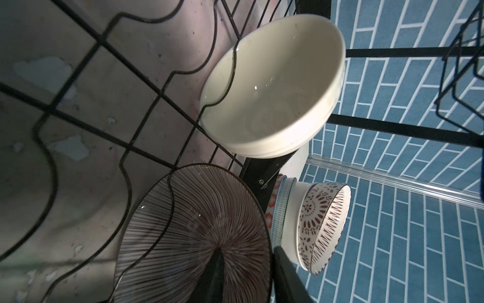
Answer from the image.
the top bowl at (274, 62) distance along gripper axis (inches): 4
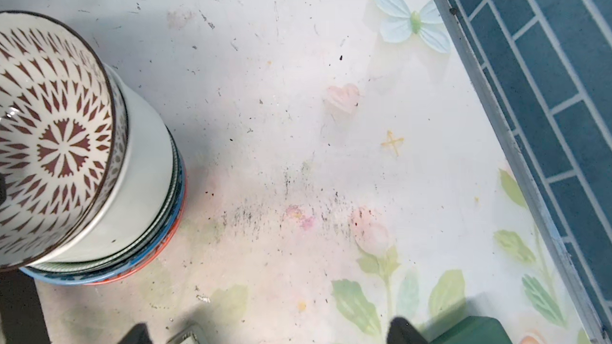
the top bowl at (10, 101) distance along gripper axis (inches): 5
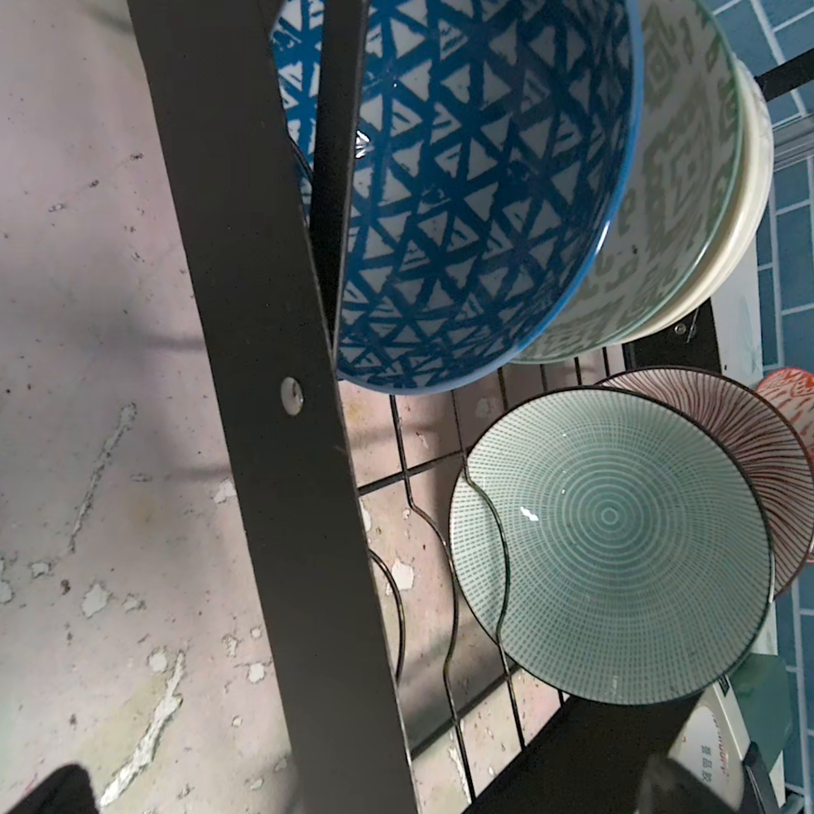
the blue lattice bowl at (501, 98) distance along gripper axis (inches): 5
